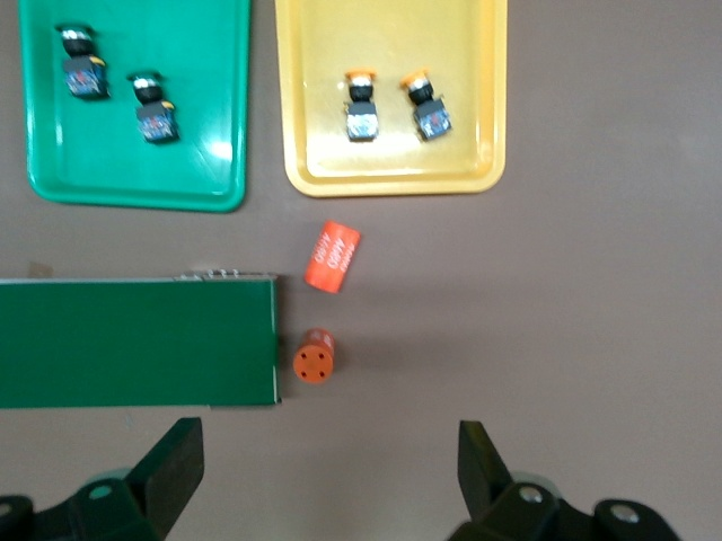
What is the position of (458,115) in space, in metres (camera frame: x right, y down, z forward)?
(0.118, -0.196, 0.543)

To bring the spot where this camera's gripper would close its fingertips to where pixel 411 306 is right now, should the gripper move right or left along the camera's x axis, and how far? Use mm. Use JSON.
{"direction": "right", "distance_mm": 73}

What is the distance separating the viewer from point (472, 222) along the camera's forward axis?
0.562m

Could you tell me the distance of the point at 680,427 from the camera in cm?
61.6

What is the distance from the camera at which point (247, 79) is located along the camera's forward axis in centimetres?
51.6

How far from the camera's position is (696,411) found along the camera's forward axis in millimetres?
614

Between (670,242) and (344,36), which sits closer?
(344,36)

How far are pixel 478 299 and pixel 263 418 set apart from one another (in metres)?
0.331

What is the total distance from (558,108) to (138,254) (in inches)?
22.14

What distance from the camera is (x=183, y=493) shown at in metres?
0.133

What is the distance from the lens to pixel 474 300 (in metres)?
0.577

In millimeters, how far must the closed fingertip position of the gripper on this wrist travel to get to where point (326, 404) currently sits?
445

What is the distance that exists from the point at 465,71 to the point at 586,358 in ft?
1.354

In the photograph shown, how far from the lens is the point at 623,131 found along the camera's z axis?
1.810 ft

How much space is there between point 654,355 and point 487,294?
0.255m

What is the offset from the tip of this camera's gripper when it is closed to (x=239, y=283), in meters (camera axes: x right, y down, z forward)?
(-0.130, -0.047, 0.330)

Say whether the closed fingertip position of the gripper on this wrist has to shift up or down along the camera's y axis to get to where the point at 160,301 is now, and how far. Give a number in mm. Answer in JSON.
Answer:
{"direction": "up", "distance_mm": 27}

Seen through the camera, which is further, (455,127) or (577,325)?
(577,325)

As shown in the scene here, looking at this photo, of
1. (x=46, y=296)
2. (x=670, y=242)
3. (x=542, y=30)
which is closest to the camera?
(x=46, y=296)

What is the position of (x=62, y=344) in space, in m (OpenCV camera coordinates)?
(-0.344, 0.082, 0.494)

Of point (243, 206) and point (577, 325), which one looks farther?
point (577, 325)

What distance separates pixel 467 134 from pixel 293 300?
0.305 m

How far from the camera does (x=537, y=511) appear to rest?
3.85 inches

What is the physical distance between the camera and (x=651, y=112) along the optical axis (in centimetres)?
55.0

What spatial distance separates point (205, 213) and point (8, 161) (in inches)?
9.66

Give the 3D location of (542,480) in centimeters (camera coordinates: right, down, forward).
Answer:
(25.5, 29.9, 62.0)

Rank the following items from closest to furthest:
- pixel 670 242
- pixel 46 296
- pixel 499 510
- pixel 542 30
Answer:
pixel 499 510 → pixel 46 296 → pixel 542 30 → pixel 670 242
